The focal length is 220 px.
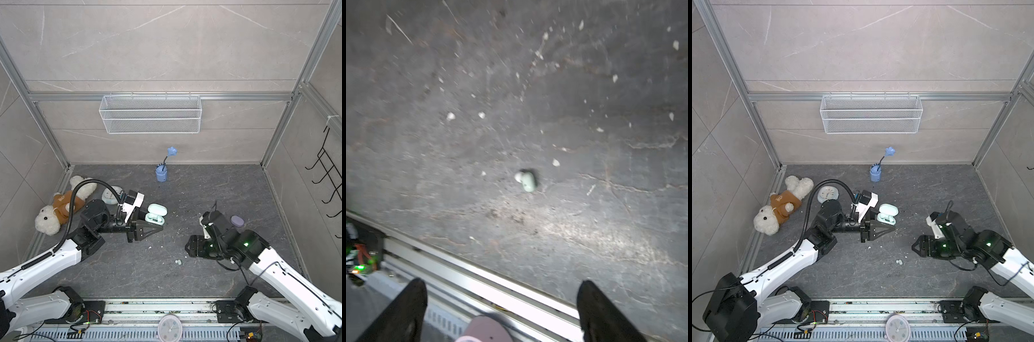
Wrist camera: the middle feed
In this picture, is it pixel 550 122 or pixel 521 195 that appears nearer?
pixel 550 122

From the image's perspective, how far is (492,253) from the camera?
0.301 meters

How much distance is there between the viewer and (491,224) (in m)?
0.297

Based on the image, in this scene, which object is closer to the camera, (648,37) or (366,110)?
(648,37)

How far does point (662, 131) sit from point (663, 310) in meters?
0.162

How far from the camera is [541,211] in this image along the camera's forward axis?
0.265 meters

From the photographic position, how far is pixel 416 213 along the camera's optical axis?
0.354 metres

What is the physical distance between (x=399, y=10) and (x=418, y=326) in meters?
0.400

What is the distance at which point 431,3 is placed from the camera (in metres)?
0.295

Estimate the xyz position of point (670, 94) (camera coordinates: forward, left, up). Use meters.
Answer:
(0.204, -0.136, 0.064)

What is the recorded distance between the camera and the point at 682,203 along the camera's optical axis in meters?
0.210

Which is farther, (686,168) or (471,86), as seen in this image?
(471,86)

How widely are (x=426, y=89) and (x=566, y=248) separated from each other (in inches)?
11.09

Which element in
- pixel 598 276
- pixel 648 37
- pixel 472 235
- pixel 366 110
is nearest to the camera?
pixel 648 37

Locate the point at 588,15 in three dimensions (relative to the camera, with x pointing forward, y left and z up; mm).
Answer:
(221, -71, 147)

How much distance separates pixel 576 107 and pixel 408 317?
0.721ft

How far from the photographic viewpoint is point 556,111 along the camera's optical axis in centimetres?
24.5

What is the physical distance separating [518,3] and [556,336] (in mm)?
376

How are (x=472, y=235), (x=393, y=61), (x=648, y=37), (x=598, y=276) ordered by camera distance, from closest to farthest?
(x=648, y=37)
(x=598, y=276)
(x=472, y=235)
(x=393, y=61)

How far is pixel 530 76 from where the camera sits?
0.825 ft

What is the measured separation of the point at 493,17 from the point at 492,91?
3.21 inches

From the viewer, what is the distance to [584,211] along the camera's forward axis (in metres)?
0.245

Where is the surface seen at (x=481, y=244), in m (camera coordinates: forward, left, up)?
(0.307, 0.051, -0.097)
